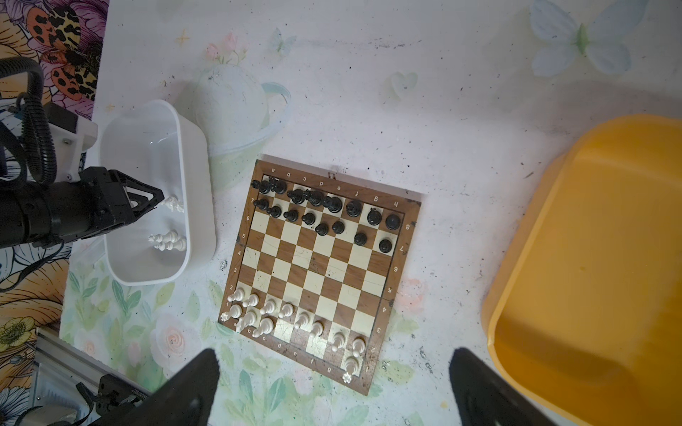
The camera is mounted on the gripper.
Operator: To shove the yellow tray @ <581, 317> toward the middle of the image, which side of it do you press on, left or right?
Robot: right
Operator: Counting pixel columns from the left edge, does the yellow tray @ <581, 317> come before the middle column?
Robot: no
